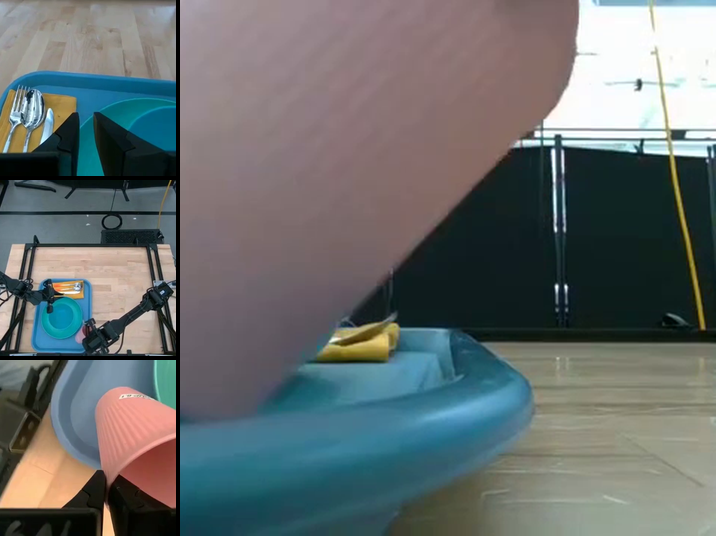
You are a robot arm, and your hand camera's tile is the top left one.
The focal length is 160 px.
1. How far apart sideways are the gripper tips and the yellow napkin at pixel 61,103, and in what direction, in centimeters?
2.5 centimeters left
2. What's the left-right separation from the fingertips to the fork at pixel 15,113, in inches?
3.9 inches left
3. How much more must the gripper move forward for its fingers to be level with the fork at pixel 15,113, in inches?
5.2 inches
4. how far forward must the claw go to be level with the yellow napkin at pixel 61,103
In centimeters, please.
15.0 centimeters
